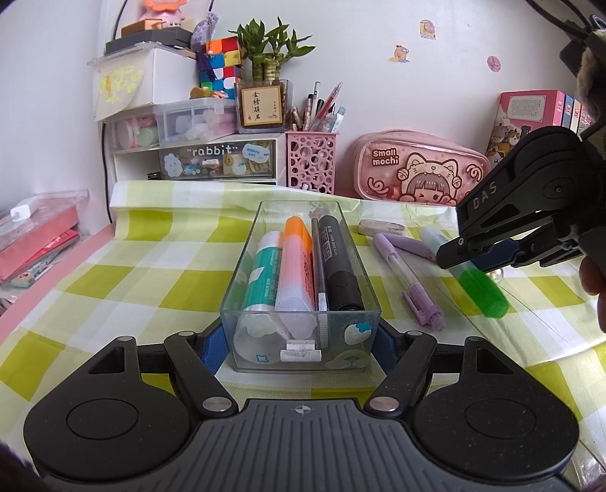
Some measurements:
Please tell me the depth of the spot at 447,278 as seen from the camera. Answer in a sentence. Answer: The camera is separated from the spot at 447,278 by 22.0 cm.
distance from the spot at 128,311 to the spot at 447,278? Answer in a sentence. Answer: distance from the spot at 128,311 to the spot at 447,278 is roughly 25.5 cm
At what distance from the camera does the spot at 143,361 appear? Answer in a sentence. Answer: The distance from the camera to the spot at 143,361 is 8.2 cm.
distance from camera to the spot at 128,311? Answer in a sentence. Answer: From the look of it, the spot at 128,311 is 17.6 cm from the camera.
